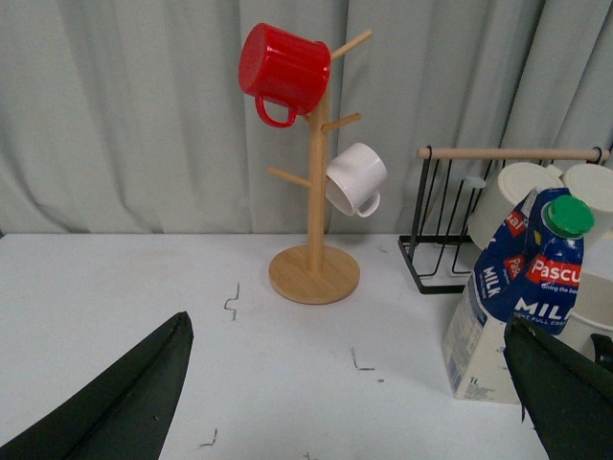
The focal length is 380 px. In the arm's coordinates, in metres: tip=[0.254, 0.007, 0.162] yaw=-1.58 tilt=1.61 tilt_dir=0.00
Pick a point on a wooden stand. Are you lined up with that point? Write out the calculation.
Wooden stand: at (313, 273)
Spot straight below the gripper: below the picture
Gap right in the picture ≈ 0.009 m
Gap up in the picture ≈ 0.358 m
Picture right, in the arm's axes = (cos(yaw), sin(yaw)) = (cos(-1.58), sin(-1.58)) = (-0.009, -1.000)
Picture up, in the arm's axes = (-sin(yaw), cos(yaw)) = (1.000, -0.009)
Move = gap right × picture right + gap up × picture up = 0.009 × (-0.009, -1.000) + 0.358 × (1.000, -0.009) = (0.358, -0.012) m
Target = tip + move = (0.254, 0.007) + (0.358, -0.012) = (0.612, -0.005) m
Distance to move = √(0.358² + (-0.012)²) = 0.358 m
Lined up (within 0.02 m)? 0.358 ≥ 0.02, so no
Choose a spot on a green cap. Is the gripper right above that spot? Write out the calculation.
Green cap: at (569, 218)
Spot straight below the gripper: below the picture
Gap right in the picture ≈ 0.179 m
Gap up in the picture ≈ 0.164 m
Picture right, in the arm's axes = (cos(yaw), sin(yaw)) = (cos(-1.58), sin(-1.58)) = (-0.009, -1.000)
Picture up, in the arm's axes = (-sin(yaw), cos(yaw)) = (1.000, -0.009)
Move = gap right × picture right + gap up × picture up = 0.179 × (-0.009, -1.000) + 0.164 × (1.000, -0.009) = (0.162, -0.180) m
Target = tip + move = (0.254, 0.007) + (0.162, -0.180) = (0.416, -0.173) m
Distance to move = √(0.162² + (-0.180)²) = 0.242 m
Lined up (within 0.02 m)? 0.242 ≥ 0.02, so no
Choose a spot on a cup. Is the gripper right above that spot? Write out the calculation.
Cup: at (283, 67)
Spot straight below the gripper: below the picture
Gap right in the picture ≈ -0.032 m
Gap up in the picture ≈ 0.303 m
Picture right, in the arm's axes = (cos(yaw), sin(yaw)) = (cos(-1.58), sin(-1.58)) = (-0.009, -1.000)
Picture up, in the arm's axes = (-sin(yaw), cos(yaw)) = (1.000, -0.009)
Move = gap right × picture right + gap up × picture up = -0.032 × (-0.009, -1.000) + 0.303 × (1.000, -0.009) = (0.303, 0.029) m
Target = tip + move = (0.254, 0.007) + (0.303, 0.029) = (0.557, 0.036) m
Distance to move = √(0.303² + 0.029²) = 0.304 m
Lined up (within 0.02 m)? 0.304 ≥ 0.02, so no
